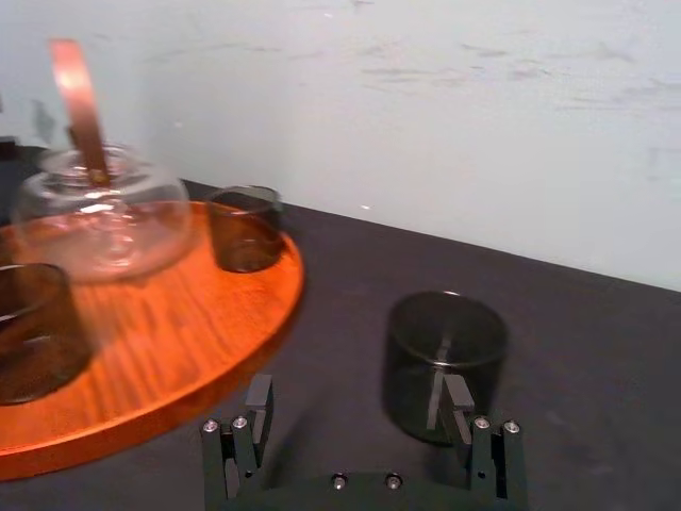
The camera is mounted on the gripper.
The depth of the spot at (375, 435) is 22.9 centimeters.
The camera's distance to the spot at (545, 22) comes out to 33.7 centimeters.
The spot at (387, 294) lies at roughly 35.2 centimeters from the camera.
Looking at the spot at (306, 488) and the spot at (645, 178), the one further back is the spot at (645, 178).
